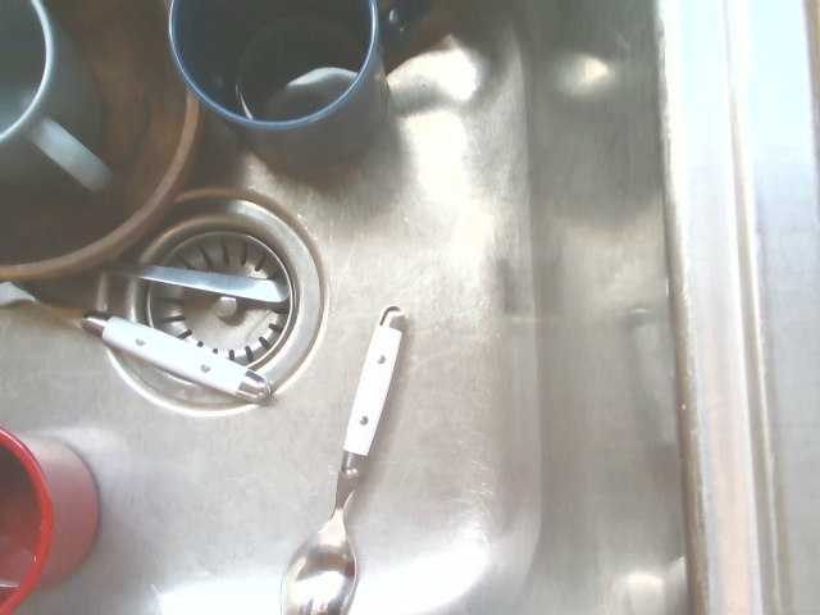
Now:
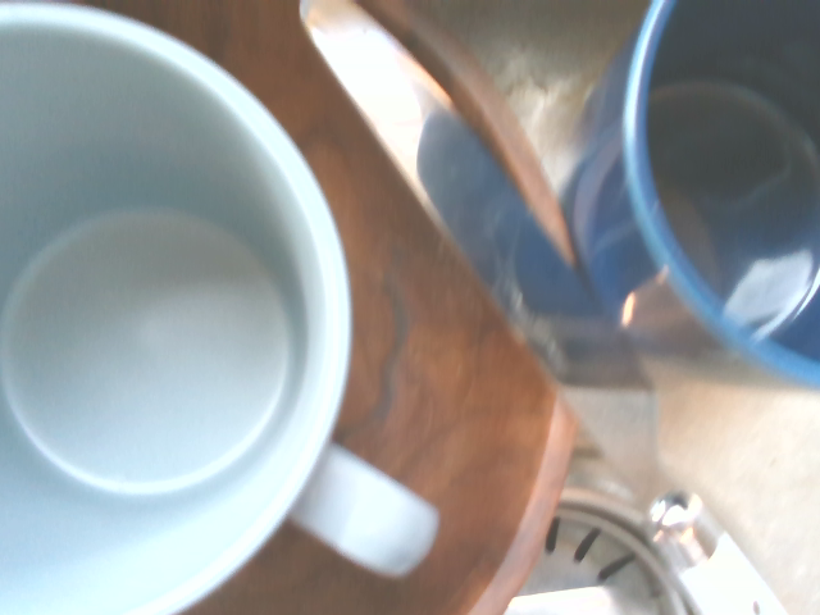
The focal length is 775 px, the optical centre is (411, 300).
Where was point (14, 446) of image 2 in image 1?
out of view
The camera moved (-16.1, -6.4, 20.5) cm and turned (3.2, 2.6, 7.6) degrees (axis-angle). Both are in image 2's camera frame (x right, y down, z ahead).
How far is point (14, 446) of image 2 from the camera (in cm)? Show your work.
In image 1: out of view, so can't triangulate
Estimated depth ≈ 18.9 cm
